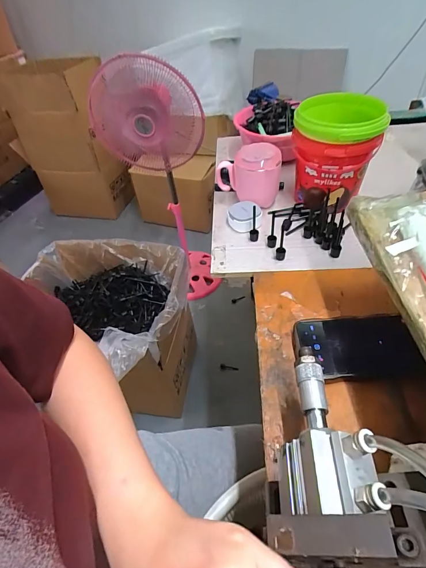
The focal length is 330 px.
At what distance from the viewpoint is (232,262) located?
513 millimetres

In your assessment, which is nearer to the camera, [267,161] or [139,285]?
[267,161]

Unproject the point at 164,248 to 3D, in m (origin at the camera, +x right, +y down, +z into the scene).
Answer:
(-0.141, -0.104, 0.962)

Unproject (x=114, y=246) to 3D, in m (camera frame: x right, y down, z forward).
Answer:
(-0.304, -0.116, 1.010)

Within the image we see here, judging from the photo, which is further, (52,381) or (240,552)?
(52,381)

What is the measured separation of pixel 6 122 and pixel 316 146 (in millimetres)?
2245

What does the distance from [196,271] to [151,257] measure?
483mm

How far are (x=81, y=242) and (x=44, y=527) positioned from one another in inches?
37.49

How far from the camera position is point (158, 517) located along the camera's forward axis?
209 mm

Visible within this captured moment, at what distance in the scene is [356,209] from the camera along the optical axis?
352mm

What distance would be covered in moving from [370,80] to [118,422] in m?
2.03

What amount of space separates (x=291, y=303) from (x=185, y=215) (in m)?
1.32

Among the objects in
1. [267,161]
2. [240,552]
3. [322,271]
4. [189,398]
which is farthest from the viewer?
[189,398]

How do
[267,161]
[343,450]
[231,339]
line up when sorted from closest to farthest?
1. [343,450]
2. [267,161]
3. [231,339]

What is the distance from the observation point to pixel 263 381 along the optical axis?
36.5 centimetres

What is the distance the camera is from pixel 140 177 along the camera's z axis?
1574 millimetres

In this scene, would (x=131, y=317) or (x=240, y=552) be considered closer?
(x=240, y=552)

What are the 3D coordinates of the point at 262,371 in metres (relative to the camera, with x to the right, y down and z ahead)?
(0.057, 0.099, 0.374)

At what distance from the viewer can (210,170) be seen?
1537 mm

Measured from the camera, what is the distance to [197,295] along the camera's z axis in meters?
1.41

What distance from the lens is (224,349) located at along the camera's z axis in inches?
48.81

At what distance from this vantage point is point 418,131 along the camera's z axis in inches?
29.45

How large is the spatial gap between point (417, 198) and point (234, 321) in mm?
1005
